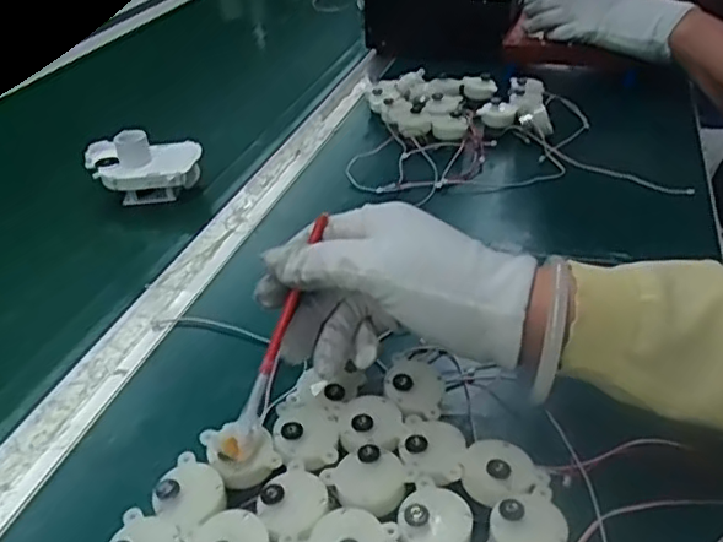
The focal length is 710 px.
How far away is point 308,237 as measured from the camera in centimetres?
34.9

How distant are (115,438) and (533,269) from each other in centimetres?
24.1

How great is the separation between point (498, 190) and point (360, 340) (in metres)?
0.275

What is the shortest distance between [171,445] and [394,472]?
128mm

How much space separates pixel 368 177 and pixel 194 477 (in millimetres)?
344

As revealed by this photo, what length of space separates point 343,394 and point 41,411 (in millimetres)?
181

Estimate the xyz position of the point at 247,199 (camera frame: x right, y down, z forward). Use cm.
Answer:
(-9.7, -6.1, 60.1)

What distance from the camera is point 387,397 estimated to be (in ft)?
1.199

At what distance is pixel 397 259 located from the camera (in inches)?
12.49

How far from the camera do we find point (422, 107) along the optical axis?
675mm

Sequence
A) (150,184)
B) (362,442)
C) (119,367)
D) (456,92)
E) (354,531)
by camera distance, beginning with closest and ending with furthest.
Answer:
(354,531) → (362,442) → (119,367) → (150,184) → (456,92)

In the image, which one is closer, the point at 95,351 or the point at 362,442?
the point at 362,442

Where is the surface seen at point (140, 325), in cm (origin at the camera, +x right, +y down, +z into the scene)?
(-14.6, 3.6, 46.9)

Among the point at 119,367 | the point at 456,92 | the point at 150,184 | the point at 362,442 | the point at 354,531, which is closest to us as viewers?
the point at 354,531

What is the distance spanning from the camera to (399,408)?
0.362m

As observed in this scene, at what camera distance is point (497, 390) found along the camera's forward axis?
0.405 metres

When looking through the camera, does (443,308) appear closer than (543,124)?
Yes

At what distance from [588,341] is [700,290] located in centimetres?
5.4

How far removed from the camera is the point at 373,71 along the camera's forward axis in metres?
0.852

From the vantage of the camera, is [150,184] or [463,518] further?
[150,184]

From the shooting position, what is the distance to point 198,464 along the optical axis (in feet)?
1.113

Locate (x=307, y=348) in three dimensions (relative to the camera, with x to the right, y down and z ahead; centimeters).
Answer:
(-2.6, 3.8, 34.4)

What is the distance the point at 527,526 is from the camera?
30.0 cm
